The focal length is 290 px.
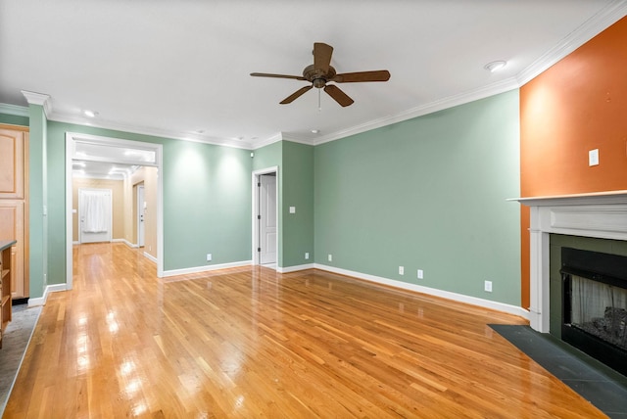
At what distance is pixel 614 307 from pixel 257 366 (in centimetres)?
280

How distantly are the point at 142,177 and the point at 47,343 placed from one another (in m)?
6.75

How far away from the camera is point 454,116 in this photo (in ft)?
12.5

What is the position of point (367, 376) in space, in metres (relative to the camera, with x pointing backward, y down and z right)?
(-2.09, 1.22, 0.40)

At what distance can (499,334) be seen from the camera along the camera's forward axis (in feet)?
9.09

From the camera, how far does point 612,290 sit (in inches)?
87.5

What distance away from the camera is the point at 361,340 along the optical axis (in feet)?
8.79

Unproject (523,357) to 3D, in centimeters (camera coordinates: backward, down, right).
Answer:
(-233, 121, 171)

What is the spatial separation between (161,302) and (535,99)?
5042 mm

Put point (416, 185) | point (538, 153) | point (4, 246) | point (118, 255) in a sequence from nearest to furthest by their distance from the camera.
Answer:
point (4, 246), point (538, 153), point (416, 185), point (118, 255)

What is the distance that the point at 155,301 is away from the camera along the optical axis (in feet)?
12.7

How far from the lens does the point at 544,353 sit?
2377mm

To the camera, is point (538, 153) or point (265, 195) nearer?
point (538, 153)

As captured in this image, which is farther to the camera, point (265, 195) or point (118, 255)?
point (118, 255)

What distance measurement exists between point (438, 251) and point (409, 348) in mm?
1818

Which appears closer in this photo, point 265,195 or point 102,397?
point 102,397

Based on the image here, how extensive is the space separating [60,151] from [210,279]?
10.1 feet

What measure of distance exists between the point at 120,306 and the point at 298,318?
2.33 metres

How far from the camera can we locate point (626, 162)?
212 cm

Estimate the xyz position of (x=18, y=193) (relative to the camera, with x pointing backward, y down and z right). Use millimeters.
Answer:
(-3779, -214, -3903)

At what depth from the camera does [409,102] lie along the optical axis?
3975 millimetres

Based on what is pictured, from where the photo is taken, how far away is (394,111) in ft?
14.2

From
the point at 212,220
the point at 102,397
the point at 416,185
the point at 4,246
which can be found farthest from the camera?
the point at 212,220
